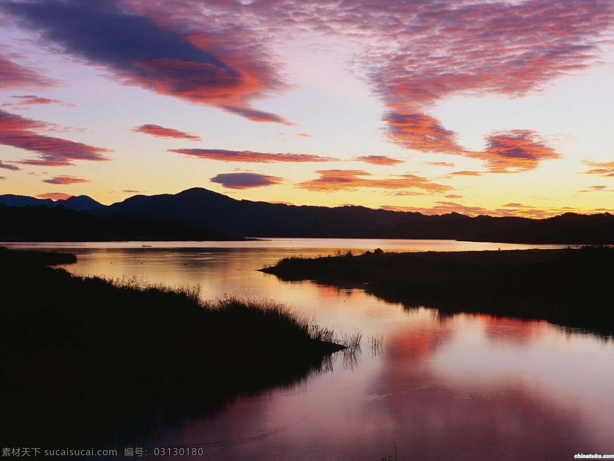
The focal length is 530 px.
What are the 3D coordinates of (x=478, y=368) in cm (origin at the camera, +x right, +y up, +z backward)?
(697, -562, -2139)

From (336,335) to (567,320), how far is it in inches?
616

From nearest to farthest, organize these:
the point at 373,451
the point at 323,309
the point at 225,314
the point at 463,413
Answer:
the point at 373,451 < the point at 463,413 < the point at 225,314 < the point at 323,309

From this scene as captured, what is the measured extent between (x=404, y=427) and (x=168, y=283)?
3980cm

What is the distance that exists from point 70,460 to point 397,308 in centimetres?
2917

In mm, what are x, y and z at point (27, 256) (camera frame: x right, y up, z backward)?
(-38922, -3587, -73433)

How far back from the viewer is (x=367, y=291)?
49.2m

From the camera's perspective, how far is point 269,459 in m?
12.3

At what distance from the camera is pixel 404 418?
15.2 metres

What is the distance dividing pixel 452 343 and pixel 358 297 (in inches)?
710

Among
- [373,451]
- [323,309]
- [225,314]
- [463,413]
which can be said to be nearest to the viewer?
[373,451]

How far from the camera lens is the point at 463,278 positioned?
48.9 meters

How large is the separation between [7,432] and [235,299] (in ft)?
57.9

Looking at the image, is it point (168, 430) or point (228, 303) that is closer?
point (168, 430)

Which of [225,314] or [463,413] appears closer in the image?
[463,413]

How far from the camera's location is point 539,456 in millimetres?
12745

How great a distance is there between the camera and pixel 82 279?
128 feet

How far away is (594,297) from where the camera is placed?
3976cm

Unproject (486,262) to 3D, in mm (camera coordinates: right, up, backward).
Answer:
(20079, -3568, -58512)

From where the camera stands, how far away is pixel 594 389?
18.4m

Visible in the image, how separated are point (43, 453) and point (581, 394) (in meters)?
16.4

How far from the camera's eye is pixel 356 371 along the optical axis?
2039cm
